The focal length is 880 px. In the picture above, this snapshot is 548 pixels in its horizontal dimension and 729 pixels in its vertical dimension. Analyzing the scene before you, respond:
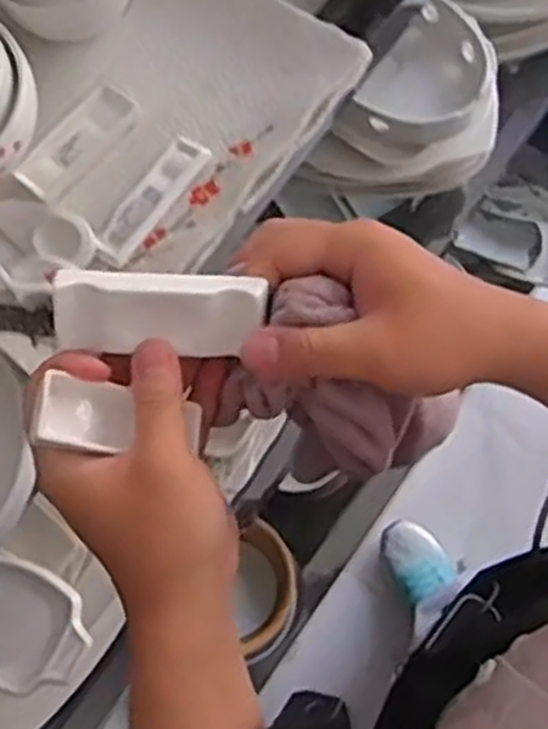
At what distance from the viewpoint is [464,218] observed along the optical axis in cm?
145.1

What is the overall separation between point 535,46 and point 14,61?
0.702 metres

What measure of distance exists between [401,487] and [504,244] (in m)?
0.457

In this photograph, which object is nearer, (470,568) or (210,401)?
(210,401)

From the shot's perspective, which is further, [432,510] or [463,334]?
[432,510]

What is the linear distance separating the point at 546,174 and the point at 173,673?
131.6cm

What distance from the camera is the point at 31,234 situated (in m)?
0.625

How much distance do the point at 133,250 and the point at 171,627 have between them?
306 mm

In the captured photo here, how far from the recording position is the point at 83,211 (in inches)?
24.35

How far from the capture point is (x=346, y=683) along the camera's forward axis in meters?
1.517

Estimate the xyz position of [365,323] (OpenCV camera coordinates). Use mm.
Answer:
(40, -18, 379)

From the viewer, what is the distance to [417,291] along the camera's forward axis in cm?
37.7

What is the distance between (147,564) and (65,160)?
1.174ft

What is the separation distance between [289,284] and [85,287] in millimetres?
91

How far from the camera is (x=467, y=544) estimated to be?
5.077 feet

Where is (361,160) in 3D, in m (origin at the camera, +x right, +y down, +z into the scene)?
(0.089, -0.210, 0.893)

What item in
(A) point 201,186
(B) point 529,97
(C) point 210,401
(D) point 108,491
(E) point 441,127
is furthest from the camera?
(B) point 529,97

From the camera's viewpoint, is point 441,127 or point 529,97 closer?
point 441,127

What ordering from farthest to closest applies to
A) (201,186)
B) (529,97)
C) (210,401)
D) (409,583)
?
(409,583) > (529,97) > (201,186) > (210,401)

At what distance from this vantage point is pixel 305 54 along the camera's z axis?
647mm

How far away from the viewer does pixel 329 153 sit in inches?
35.26

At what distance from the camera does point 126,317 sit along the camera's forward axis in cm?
40.1

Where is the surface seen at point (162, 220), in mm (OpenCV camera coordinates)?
(-78, -101, 621)
